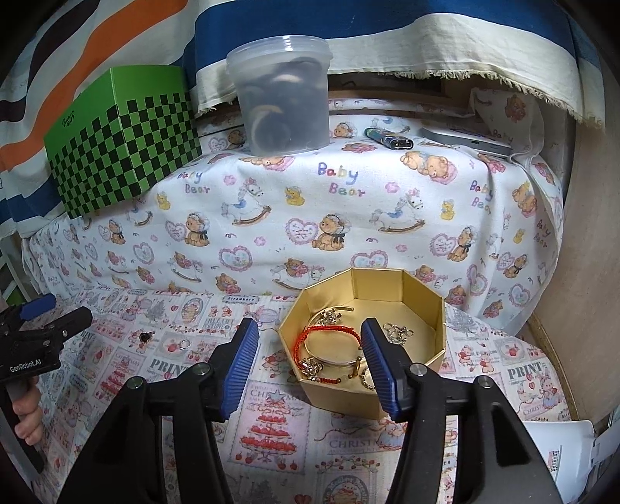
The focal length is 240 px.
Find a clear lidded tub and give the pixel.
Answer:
(285,93)

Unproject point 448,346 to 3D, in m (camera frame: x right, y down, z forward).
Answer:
(0.127, 0.078, 0.182)

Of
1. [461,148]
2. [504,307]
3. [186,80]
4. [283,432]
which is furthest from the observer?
[504,307]

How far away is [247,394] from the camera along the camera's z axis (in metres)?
0.163

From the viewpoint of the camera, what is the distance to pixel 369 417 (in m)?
0.133

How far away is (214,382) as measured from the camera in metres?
0.069

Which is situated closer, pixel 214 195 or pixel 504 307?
pixel 214 195

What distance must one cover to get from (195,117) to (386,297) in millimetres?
312

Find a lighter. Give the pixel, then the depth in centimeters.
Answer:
(390, 138), 17.5 centimeters

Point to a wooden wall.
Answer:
(589, 271)

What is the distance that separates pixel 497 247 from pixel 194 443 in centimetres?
24.5

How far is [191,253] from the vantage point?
0.234 m

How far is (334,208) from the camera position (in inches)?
7.53

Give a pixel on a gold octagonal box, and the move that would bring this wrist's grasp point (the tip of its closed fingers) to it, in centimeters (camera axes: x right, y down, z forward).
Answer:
(403, 287), offset (8.4, -1.2, 7.6)

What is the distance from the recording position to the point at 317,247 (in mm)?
217

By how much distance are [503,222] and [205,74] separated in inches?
12.21

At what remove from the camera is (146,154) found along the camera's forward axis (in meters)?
0.170

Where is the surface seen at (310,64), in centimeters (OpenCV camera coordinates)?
(0.1, -15.7, 14.2)

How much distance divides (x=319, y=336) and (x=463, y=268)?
0.534 ft

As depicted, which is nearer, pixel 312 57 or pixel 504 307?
pixel 312 57

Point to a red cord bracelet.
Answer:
(326, 333)

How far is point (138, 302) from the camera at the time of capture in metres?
0.258
